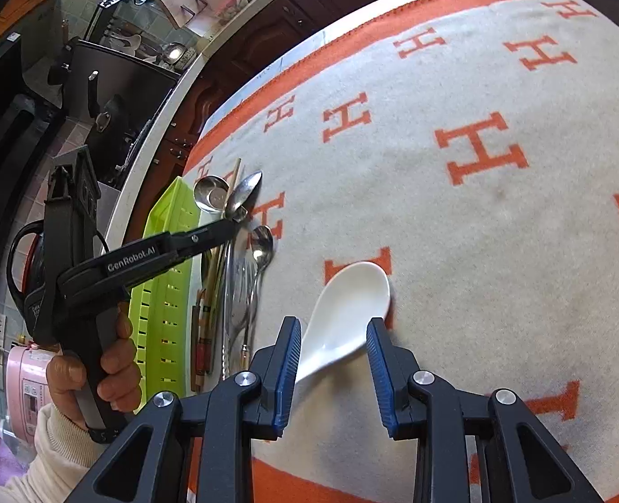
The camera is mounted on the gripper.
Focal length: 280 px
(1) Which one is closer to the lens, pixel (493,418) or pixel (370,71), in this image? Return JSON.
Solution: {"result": "pixel (493,418)"}
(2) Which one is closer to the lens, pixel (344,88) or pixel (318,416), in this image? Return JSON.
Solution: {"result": "pixel (318,416)"}
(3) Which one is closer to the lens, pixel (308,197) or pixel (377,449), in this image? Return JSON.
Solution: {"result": "pixel (377,449)"}
